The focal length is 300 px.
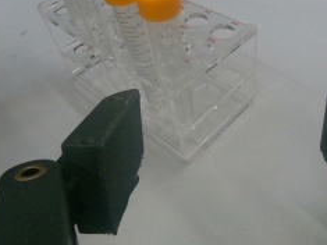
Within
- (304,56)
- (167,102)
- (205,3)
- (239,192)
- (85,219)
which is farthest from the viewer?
(205,3)

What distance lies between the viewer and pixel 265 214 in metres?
0.186

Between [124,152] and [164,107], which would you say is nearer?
[124,152]

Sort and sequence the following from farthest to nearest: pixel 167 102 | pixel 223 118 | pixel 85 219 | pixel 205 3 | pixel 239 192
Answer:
pixel 205 3, pixel 223 118, pixel 239 192, pixel 167 102, pixel 85 219

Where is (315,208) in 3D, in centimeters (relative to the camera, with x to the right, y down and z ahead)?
(9.6, 5.5, 18.1)

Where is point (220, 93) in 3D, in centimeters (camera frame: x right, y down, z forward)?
(4.1, -2.1, 21.4)

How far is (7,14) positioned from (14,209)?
0.409m

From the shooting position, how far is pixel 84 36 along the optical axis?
0.725ft

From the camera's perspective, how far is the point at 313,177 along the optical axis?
193mm

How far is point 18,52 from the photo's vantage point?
348 millimetres

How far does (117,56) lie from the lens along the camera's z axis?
20.1 centimetres

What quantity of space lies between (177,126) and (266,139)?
0.075 meters

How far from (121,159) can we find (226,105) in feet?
0.545

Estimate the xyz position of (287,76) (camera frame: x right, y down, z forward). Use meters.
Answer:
(0.111, -0.042, 0.256)

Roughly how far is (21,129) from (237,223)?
19.4 cm

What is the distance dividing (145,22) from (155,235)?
12.7 cm

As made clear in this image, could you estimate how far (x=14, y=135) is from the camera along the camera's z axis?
27.0 cm

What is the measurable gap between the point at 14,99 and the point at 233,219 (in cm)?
22.6

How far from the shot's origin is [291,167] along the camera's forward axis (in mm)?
201

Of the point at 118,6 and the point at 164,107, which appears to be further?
the point at 164,107

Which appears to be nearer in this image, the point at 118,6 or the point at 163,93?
the point at 118,6

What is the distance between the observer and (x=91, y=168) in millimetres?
74

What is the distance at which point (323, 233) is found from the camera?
17.1 cm
